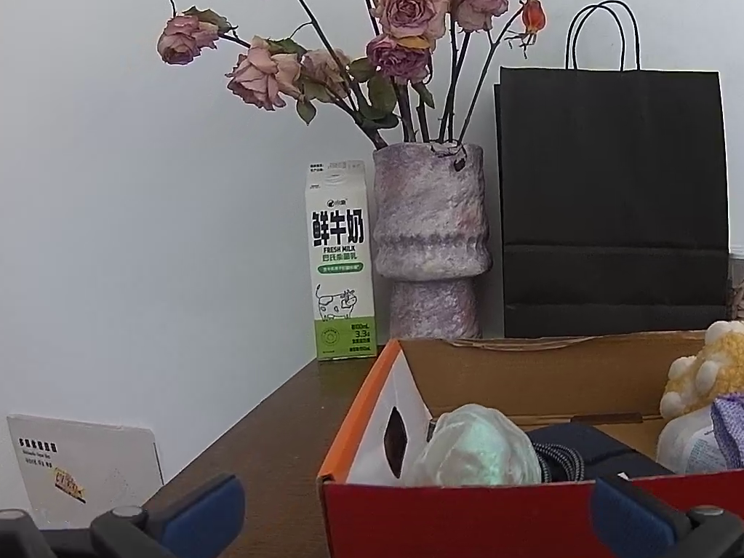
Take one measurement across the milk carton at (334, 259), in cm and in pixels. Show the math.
True size ≈ 6.9 cm
Edges: (311, 261), (370, 258)
Size in the image = √((370 - 311)² + (261 - 258)²) = 59 px
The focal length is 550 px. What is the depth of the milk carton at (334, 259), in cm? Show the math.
Distance = focal length · true size / size in the image = 550 · 6.9 / 59 = 64.3 cm
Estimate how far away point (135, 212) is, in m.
0.751
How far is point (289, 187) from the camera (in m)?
0.705
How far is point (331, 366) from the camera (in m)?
0.618
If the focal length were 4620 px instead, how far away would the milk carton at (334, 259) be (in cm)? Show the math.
Distance = focal length · true size / size in the image = 4620 · 6.9 / 59 = 540.3 cm
